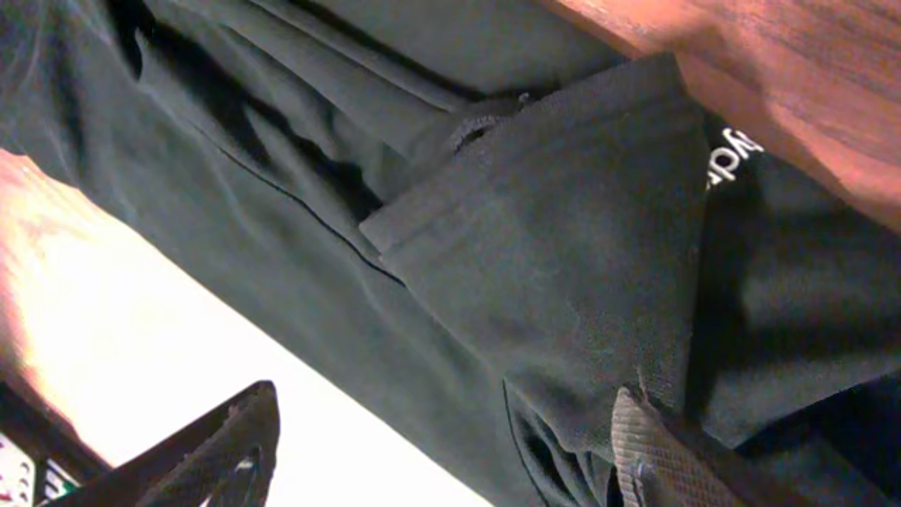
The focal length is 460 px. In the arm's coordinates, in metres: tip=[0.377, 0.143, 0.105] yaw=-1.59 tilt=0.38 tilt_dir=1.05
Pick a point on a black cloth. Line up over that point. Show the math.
Black cloth: pixel (565, 268)
Where the gripper would land: (513, 305)
Offset right in the picture ≈ 0.017 m
Offset up in the picture ≈ 0.015 m
Picture right, in the arm's axes = (cos(yaw), sin(yaw)) = (cos(-1.59), sin(-1.59)) = (-0.019, -1.000)
Picture up, in the arm's axes = (-sin(yaw), cos(yaw)) = (1.000, -0.019)
Move = offset right × picture right + offset up × picture up = 0.017 × (-0.019, -1.000) + 0.015 × (1.000, -0.019) = (0.015, -0.017) m
New position = tip + move = (0.377, 0.143) + (0.015, -0.017) = (0.392, 0.126) m
Length of the move = √(0.015² + (-0.017)²) = 0.023 m
Lined up already (within 0.02 m)? 0.023 ≥ 0.02, so no
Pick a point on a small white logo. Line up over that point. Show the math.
Small white logo: pixel (729, 152)
Where the gripper would land: (513, 305)
Offset right in the picture ≈ 0.066 m
Offset up in the picture ≈ 0.052 m
Picture right, in the arm's axes = (cos(yaw), sin(yaw)) = (cos(-1.59), sin(-1.59)) = (-0.019, -1.000)
Picture up, in the arm's axes = (-sin(yaw), cos(yaw)) = (1.000, -0.019)
Move = offset right × picture right + offset up × picture up = 0.066 × (-0.019, -1.000) + 0.052 × (1.000, -0.019) = (0.051, -0.067) m
New position = tip + move = (0.377, 0.143) + (0.051, -0.067) = (0.428, 0.076) m
Length of the move = √(0.051² + (-0.067)²) = 0.084 m
Lined up already (within 0.02 m)? 0.084 ≥ 0.02, so no
